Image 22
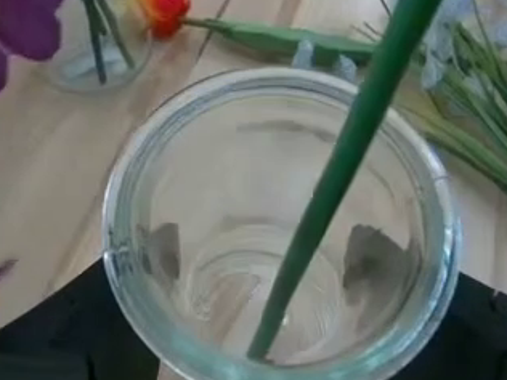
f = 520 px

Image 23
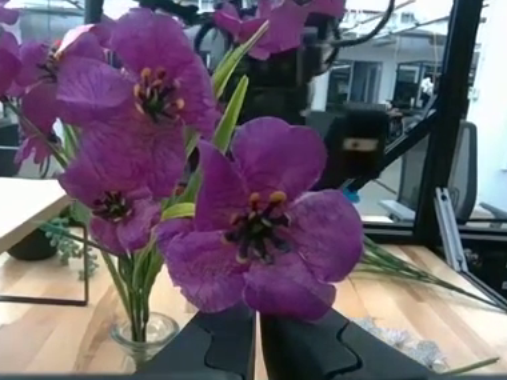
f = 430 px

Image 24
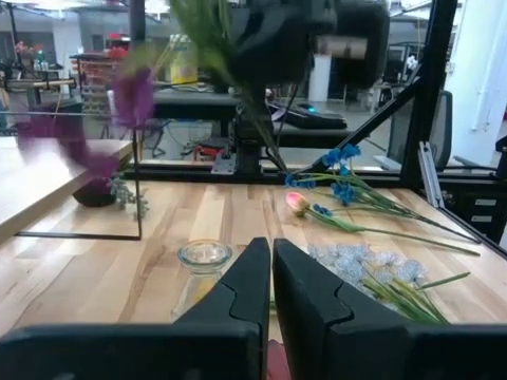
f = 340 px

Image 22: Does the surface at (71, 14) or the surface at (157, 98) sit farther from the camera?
the surface at (157, 98)
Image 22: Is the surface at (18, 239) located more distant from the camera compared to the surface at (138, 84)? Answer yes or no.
no
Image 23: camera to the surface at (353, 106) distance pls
roughly 36.1 centimetres
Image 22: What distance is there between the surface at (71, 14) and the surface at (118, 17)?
roughly 2.7 centimetres
